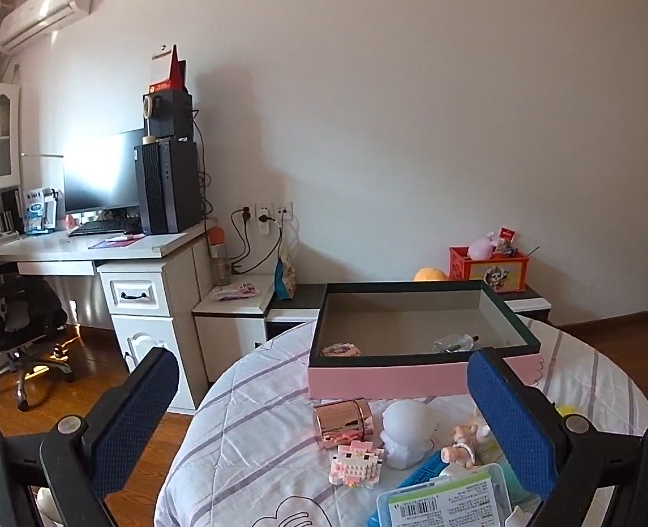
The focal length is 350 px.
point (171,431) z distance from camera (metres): 1.18
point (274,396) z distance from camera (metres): 0.38
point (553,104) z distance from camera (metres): 1.34
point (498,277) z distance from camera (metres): 1.37
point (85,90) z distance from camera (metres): 1.43
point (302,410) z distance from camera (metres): 0.36
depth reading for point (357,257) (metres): 1.59
